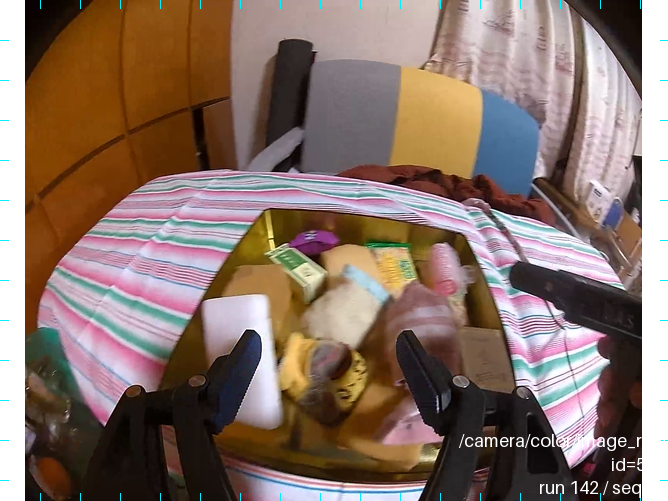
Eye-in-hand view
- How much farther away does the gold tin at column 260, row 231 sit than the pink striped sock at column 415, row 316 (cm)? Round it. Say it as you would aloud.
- fourteen centimetres
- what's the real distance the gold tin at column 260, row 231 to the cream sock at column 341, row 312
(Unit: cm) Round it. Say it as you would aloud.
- seventeen centimetres
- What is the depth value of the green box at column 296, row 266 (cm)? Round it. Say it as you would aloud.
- twenty-five centimetres
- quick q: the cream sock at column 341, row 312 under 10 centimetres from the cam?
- no
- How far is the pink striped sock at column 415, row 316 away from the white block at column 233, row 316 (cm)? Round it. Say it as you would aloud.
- twelve centimetres
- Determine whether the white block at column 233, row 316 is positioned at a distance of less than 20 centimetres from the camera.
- yes
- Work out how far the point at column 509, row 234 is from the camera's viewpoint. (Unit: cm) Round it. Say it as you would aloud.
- thirty-seven centimetres
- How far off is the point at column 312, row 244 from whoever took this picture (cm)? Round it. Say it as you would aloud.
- twenty-seven centimetres
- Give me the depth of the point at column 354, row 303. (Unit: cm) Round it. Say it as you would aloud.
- nineteen centimetres
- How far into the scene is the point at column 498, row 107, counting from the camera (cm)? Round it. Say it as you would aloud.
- sixty-six centimetres
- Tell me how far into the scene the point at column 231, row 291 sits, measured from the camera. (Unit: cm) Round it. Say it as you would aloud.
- twenty centimetres
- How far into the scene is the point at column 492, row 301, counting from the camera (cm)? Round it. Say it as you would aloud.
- nineteen centimetres
